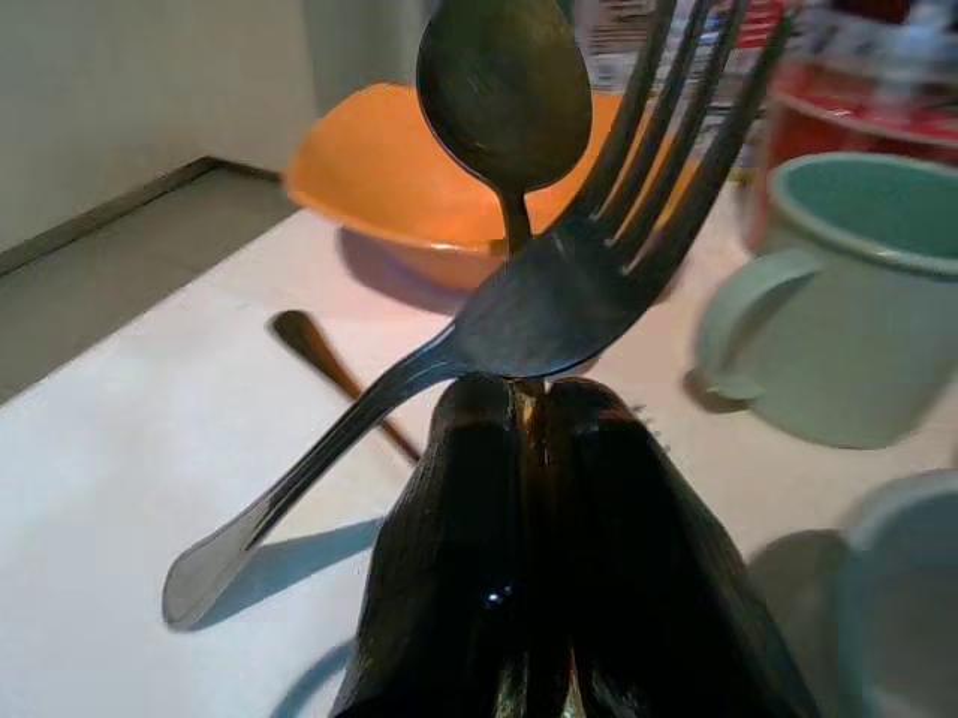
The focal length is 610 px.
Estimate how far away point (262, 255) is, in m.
0.314
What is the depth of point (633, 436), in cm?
7.5
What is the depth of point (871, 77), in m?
0.310
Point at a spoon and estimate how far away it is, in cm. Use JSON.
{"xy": [505, 90], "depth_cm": 13.0}
